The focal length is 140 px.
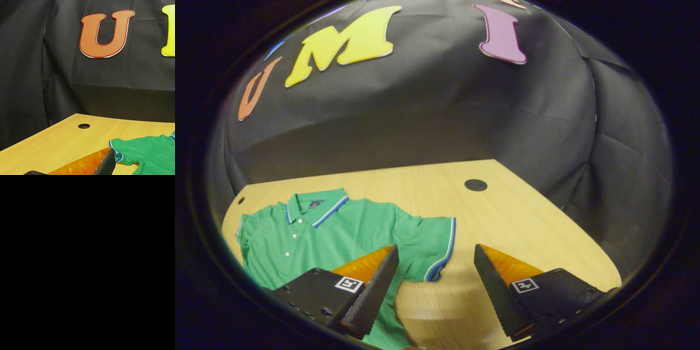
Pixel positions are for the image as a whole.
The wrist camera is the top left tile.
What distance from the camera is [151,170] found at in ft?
0.792

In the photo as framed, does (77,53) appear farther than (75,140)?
Yes

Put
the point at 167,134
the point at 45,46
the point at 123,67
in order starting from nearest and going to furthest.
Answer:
the point at 167,134 < the point at 123,67 < the point at 45,46

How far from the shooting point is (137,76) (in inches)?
21.04

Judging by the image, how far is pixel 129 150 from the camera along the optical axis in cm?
35.2

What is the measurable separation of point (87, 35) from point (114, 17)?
17.4 centimetres

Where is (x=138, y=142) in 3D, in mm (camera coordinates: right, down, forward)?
(149, 209, 387)

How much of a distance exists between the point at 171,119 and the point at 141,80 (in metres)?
0.237

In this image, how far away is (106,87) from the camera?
626 millimetres

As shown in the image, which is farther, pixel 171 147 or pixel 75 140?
pixel 75 140

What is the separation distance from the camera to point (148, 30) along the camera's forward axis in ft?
1.614

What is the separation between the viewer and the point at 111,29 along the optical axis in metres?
0.593

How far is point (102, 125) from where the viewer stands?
0.563m

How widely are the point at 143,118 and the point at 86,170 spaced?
53.2 centimetres

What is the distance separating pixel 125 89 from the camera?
0.573 meters

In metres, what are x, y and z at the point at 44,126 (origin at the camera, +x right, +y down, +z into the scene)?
(-0.302, 0.266, 0.811)

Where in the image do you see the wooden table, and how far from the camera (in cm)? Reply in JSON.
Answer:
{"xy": [55, 147], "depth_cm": 41.9}

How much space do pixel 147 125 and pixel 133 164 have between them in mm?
266
